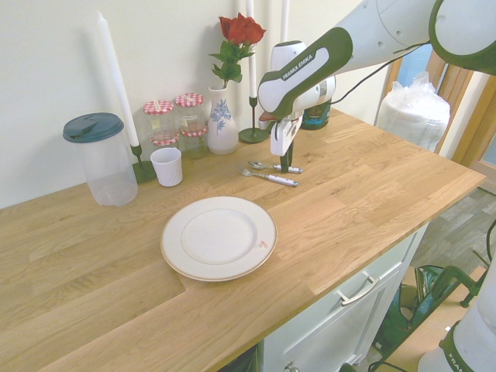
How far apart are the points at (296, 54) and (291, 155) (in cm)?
30.6
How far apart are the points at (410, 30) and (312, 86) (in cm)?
17.4
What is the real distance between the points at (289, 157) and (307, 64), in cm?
40.3
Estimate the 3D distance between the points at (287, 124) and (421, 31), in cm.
38.0
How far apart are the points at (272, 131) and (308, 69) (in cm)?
23.6
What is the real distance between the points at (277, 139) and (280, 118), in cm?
10.7
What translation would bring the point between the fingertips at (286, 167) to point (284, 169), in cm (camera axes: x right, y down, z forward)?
-0.8, 0.8, -2.6
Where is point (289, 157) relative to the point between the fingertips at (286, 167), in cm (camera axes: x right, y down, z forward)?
0.9, -2.8, 0.0
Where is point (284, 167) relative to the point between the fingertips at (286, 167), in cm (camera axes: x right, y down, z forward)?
-0.8, 0.4, -3.1
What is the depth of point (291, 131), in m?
0.815
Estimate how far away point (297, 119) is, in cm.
79.6
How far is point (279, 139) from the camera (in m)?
0.749
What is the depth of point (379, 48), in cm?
45.7
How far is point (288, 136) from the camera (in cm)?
79.4
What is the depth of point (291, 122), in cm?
78.9
